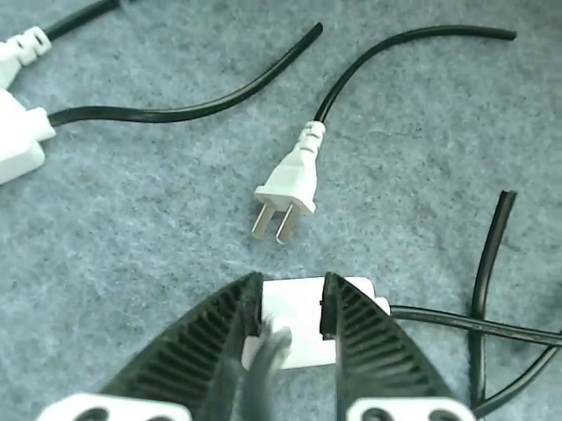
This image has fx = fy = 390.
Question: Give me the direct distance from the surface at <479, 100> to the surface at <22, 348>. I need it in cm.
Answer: 21.6 cm

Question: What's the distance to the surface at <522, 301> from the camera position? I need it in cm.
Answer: 16.8 cm

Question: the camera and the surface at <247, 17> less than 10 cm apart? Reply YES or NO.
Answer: NO

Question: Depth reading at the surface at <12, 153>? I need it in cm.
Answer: 13.9 cm

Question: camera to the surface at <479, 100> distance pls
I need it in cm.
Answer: 18.9 cm

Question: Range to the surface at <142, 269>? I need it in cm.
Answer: 15.0 cm

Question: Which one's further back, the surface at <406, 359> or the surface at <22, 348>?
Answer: the surface at <22, 348>

